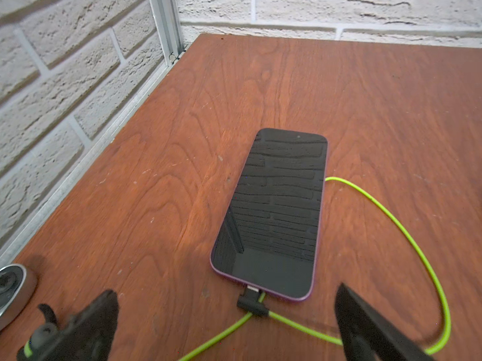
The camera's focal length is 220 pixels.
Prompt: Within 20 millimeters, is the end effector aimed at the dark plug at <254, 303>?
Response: Nope.

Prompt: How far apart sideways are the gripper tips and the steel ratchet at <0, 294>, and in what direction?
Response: 154 millimeters to the left.

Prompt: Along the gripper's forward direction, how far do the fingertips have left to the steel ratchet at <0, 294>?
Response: About 35 millimeters.

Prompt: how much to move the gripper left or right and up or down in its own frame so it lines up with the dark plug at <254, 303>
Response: 16 millimeters to the right, then 46 millimeters down.

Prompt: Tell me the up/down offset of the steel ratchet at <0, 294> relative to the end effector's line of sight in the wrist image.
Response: 49 millimeters down.

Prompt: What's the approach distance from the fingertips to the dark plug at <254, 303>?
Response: About 27 millimeters.

